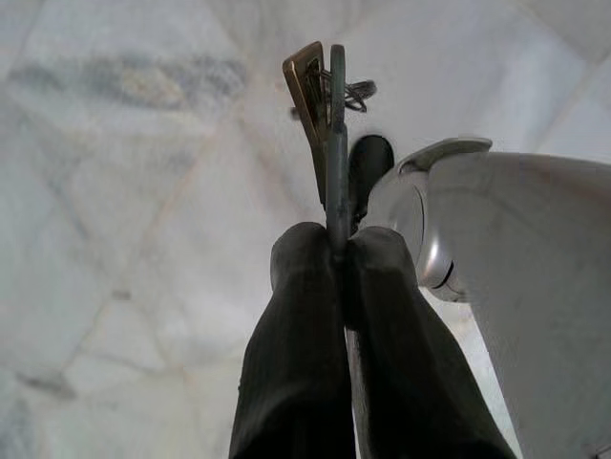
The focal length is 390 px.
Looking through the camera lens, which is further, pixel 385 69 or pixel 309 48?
pixel 385 69

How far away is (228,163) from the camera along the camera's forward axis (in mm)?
602

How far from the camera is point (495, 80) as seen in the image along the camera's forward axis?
0.557m

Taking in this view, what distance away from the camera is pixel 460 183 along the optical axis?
0.211 m

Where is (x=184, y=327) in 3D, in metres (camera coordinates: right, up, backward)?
(-0.213, -0.164, -0.677)

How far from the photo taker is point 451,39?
1.801 feet

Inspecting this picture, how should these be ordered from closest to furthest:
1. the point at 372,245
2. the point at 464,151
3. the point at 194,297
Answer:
the point at 372,245, the point at 464,151, the point at 194,297

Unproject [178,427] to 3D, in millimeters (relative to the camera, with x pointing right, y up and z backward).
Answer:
(-242, -365, -726)

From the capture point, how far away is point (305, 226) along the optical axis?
93 millimetres

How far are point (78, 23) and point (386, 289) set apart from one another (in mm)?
701

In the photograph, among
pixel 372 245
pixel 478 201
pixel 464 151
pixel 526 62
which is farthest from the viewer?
pixel 526 62

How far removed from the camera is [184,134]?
59.7 centimetres

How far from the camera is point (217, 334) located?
67.5cm

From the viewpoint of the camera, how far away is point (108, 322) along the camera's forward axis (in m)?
0.686

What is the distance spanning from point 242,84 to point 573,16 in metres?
0.480

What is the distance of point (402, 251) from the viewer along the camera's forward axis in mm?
84

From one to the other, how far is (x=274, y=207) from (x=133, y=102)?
0.270m

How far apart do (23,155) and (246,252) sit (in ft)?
1.303

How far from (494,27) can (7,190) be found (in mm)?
807

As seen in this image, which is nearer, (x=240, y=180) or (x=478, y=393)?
(x=478, y=393)

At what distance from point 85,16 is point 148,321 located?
1.623ft

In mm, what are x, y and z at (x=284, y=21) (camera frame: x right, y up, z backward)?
(-33, 308, -557)

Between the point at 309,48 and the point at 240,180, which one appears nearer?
the point at 309,48
